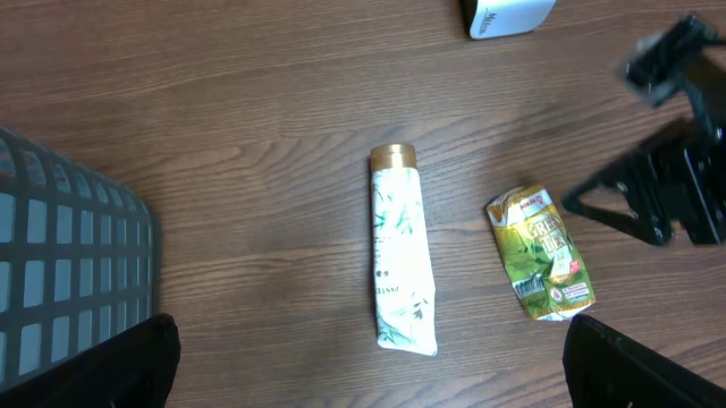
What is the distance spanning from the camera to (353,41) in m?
0.430

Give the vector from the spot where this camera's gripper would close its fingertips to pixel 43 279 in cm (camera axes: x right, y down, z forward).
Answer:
(-18.8, 1.0, 11.9)

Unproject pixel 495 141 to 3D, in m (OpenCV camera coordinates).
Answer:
(0.148, -0.073, 0.419)

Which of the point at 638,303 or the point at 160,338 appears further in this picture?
the point at 638,303

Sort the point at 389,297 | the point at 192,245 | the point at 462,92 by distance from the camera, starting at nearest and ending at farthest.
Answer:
the point at 389,297 → the point at 192,245 → the point at 462,92

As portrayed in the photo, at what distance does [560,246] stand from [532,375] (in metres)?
0.145

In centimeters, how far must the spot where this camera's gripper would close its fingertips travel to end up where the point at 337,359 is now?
31.7

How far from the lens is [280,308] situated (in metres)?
0.389

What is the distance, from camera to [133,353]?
0.079 m

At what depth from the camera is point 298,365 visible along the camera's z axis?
1.254 ft

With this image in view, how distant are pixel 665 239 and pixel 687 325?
0.238 m

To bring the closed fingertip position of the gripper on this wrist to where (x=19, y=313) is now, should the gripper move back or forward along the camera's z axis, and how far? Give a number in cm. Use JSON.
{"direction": "forward", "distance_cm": 10.1}

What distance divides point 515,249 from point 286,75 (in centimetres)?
31.5

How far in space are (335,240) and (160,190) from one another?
20.0cm

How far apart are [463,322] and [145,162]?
389mm

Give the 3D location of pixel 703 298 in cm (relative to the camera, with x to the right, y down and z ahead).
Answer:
(37.3, 10.2, 40.1)

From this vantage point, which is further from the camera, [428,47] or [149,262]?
[428,47]

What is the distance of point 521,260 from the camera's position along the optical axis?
37.0 cm

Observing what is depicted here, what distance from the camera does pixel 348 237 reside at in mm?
400

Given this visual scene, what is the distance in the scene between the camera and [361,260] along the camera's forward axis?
15.65 inches

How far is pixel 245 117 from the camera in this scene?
0.415 meters

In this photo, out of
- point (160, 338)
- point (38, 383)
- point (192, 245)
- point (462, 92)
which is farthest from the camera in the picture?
point (462, 92)

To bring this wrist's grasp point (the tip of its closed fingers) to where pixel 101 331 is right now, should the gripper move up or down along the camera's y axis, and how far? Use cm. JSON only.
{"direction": "down", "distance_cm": 6.1}

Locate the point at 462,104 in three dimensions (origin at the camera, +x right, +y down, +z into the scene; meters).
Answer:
(0.112, -0.116, 0.423)

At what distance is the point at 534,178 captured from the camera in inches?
16.30

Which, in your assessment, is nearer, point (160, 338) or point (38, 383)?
point (38, 383)

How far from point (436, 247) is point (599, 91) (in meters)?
0.270
